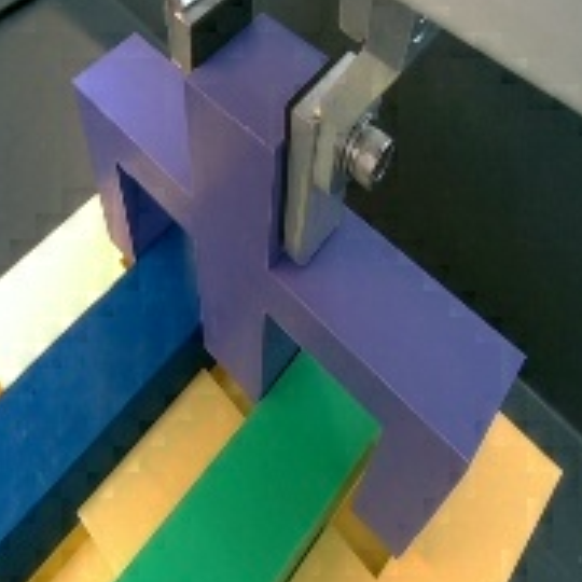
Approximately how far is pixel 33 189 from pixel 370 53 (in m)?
0.287

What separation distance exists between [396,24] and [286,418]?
0.116 meters

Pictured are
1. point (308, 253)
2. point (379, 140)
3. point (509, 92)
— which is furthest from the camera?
point (509, 92)

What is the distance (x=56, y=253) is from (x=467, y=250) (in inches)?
8.73

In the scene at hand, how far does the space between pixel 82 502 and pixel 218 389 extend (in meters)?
0.065

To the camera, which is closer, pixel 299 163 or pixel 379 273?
pixel 299 163

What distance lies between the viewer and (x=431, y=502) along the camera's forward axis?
14.8 centimetres

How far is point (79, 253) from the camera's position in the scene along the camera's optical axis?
0.245 meters

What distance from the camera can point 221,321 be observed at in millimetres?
185

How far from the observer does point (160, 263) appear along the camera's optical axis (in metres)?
0.213

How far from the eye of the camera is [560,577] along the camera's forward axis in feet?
0.839

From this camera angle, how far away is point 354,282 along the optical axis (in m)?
0.148

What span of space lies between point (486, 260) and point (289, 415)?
0.153 m

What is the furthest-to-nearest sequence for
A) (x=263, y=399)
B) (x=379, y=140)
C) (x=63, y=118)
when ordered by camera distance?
1. (x=63, y=118)
2. (x=263, y=399)
3. (x=379, y=140)

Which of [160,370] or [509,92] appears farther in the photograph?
[509,92]

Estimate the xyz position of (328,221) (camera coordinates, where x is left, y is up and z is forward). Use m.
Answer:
(-0.010, 0.015, 0.146)

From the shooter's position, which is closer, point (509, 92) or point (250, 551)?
point (250, 551)

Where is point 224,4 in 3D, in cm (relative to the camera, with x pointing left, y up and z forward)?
(1.8, 5.7, 13.1)

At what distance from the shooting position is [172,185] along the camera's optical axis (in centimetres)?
16.2

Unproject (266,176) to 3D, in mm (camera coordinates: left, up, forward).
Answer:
(6, 21, 126)

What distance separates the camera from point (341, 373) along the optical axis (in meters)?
0.147

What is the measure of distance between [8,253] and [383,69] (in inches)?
10.81

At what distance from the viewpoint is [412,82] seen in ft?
0.911
